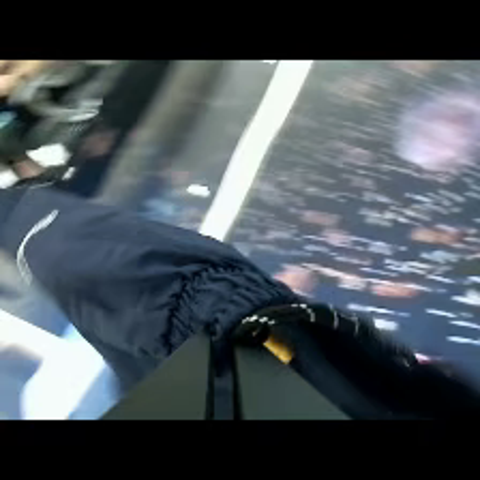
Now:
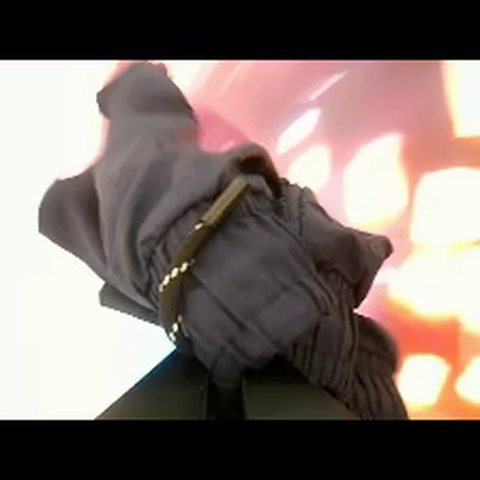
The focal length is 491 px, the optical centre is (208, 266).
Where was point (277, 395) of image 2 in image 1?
on the gripper
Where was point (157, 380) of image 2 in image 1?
on the gripper
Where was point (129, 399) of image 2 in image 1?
on the gripper
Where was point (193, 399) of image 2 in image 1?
on the gripper
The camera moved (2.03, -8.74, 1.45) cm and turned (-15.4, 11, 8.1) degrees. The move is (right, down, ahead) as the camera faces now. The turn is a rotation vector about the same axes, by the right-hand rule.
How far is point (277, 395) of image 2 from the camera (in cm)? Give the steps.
Match in image 1: it moves with the camera, so can't triangulate
Depth by eye ≈ 11.3 cm
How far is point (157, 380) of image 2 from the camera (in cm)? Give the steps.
Match in image 1: it moves with the camera, so can't triangulate
Depth by eye ≈ 11.4 cm
